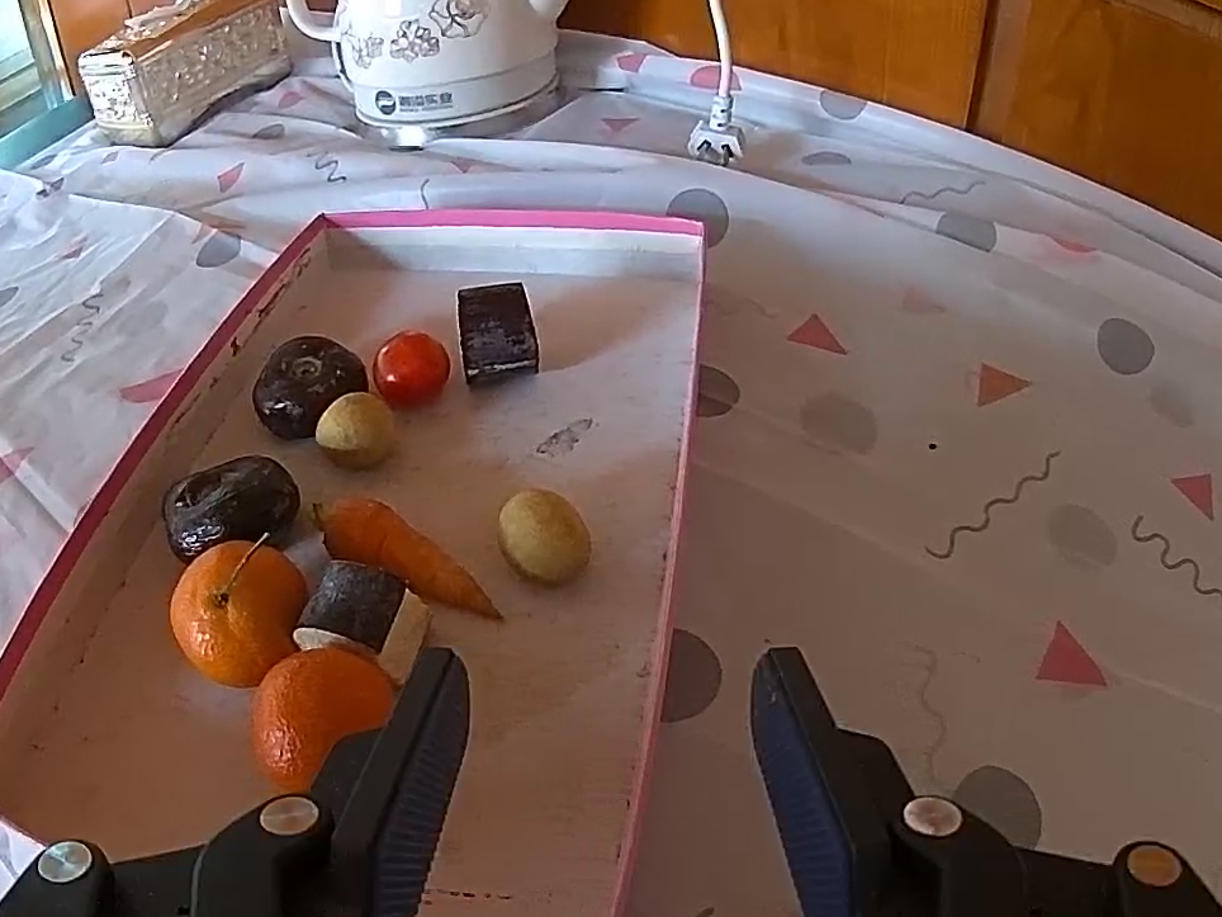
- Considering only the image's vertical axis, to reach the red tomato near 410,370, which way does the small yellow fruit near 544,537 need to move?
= up
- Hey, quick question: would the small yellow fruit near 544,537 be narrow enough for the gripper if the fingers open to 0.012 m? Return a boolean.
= false
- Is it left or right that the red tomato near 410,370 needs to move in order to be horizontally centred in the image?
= right
